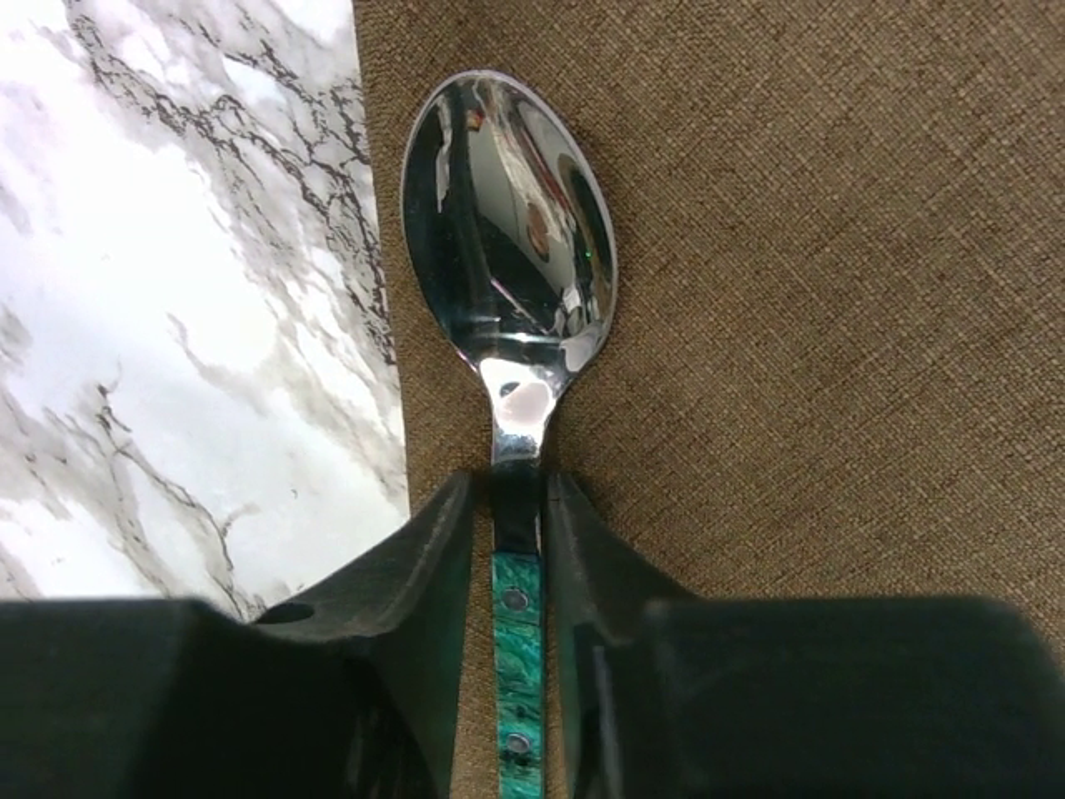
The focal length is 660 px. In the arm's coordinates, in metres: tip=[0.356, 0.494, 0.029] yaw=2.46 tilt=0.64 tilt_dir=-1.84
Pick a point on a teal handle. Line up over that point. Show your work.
Teal handle: at (516, 573)
Spot straight below the gripper: (510, 489)
Gap right in the image ~ 0.002 m
Gap up in the image ~ -0.017 m
Image right, in the arm's axes = (cos(yaw), sin(yaw)) = (cos(2.46), sin(2.46)) = (-0.777, 0.630)
Image up, in the arm's axes = (-sin(yaw), cos(yaw)) = (-0.630, -0.777)
Move = gap right * image right + gap up * image up = 0.002 * (-0.777, 0.630) + (-0.017) * (-0.630, -0.777) = (0.009, 0.014) m
New position = tip + move = (0.356, 0.494) + (0.009, 0.014) = (0.365, 0.508) m
Distance to move = sqrt(0.009**2 + 0.014**2) = 0.017 m
Already lined up (within 0.02 m)? 0.017 < 0.02, so yes
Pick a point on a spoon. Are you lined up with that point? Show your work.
Spoon: at (508, 232)
Spot straight below the gripper: (510, 489)
Gap right in the image ~ 0.005 m
Gap up in the image ~ 0.058 m
Image right, in the arm's axes = (cos(yaw), sin(yaw)) = (cos(2.46), sin(2.46)) = (-0.777, 0.630)
Image up, in the arm's axes = (-sin(yaw), cos(yaw)) = (-0.630, -0.777)
Move = gap right * image right + gap up * image up = 0.005 * (-0.777, 0.630) + 0.058 * (-0.630, -0.777) = (-0.040, -0.042) m
New position = tip + move = (0.356, 0.494) + (-0.040, -0.042) = (0.316, 0.452) m
Distance to move = sqrt((-0.040)**2 + (-0.042)**2) = 0.058 m
Lined up (within 0.02 m)? 0.058 >= 0.02, so no
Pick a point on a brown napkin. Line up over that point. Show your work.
Brown napkin: at (816, 411)
Spot straight below the gripper: (510, 489)
Gap right in the image ~ 0.063 m
Gap up in the image ~ 0.023 m
Image right, in the arm's axes = (cos(yaw), sin(yaw)) = (cos(2.46), sin(2.46)) = (-0.777, 0.630)
Image up, in the arm's axes = (-sin(yaw), cos(yaw)) = (-0.630, -0.777)
Move = gap right * image right + gap up * image up = 0.063 * (-0.777, 0.630) + 0.023 * (-0.630, -0.777) = (-0.063, 0.022) m
New position = tip + move = (0.356, 0.494) + (-0.063, 0.022) = (0.293, 0.516) m
Distance to move = sqrt((-0.063)**2 + 0.022**2) = 0.067 m
Already lined up (within 0.02 m)? 0.067 >= 0.02, so no
